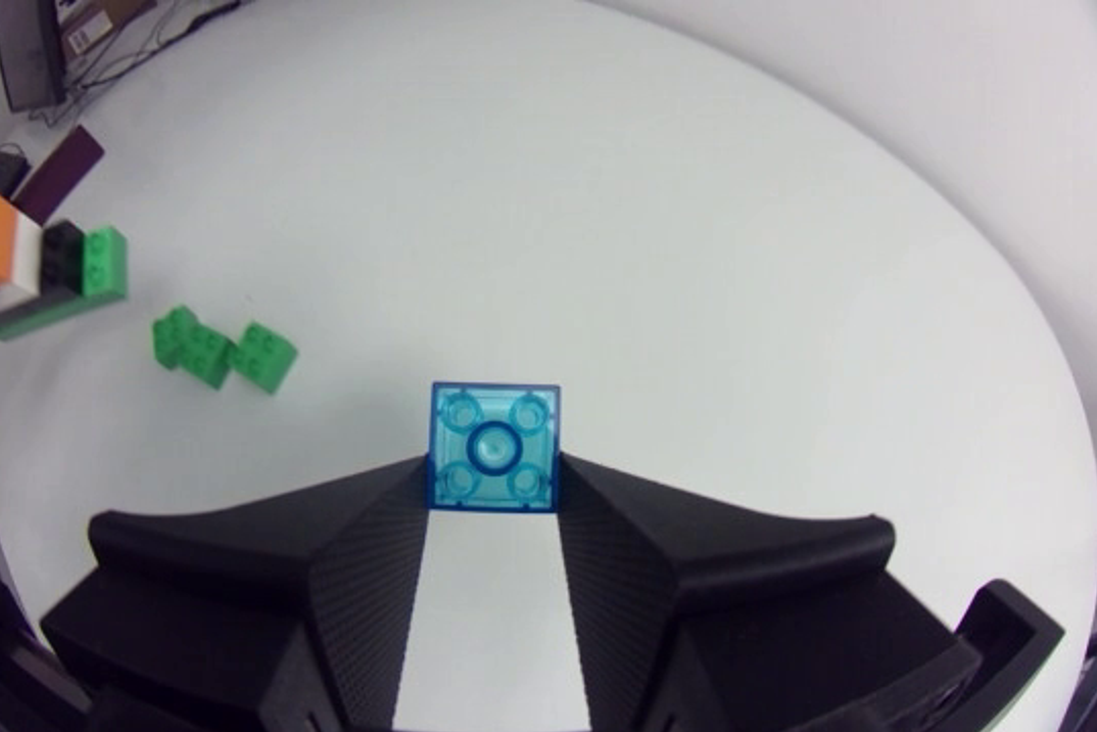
**Question:** Let's figure out how wide the translucent blue brick @ (491, 473) is. No need to be exact.
**Answer:** 3 cm

**Question:** Which is closer to the camera if you compare the green brick @ (264, 354) and the translucent blue brick @ (491, 473)?
Options: the green brick | the translucent blue brick
**Answer:** the translucent blue brick

